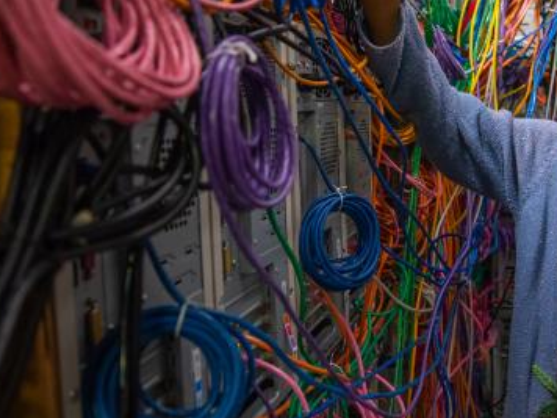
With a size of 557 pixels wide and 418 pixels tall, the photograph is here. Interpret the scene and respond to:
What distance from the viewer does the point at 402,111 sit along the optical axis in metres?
1.11

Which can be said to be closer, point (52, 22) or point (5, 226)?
point (52, 22)

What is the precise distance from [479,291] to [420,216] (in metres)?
0.83

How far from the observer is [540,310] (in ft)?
3.82

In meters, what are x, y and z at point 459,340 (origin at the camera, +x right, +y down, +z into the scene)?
(0.65, 0.47, 2.02)

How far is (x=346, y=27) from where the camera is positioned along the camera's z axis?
1247 millimetres

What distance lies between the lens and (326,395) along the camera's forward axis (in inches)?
43.1

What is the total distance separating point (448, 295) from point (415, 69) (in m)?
1.00

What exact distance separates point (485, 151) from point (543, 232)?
0.21m

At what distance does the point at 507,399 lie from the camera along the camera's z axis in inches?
48.3

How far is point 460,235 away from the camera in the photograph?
185cm

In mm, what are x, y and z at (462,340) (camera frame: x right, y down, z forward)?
(673, 475, 2060)

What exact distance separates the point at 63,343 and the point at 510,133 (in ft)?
3.13

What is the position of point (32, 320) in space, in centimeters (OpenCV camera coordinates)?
(-19, 8, 52)

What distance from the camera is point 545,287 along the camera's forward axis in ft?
3.80

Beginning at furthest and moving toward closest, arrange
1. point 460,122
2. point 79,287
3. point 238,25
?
point 460,122
point 238,25
point 79,287

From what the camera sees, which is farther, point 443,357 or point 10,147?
point 443,357

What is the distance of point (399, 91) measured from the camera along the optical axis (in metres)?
1.04

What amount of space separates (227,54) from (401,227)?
4.04 ft

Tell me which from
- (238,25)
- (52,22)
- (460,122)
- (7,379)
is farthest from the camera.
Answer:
(460,122)

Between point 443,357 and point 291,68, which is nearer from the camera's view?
point 291,68

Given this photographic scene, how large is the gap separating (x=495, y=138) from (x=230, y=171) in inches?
32.5

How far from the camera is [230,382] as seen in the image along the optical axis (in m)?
0.66
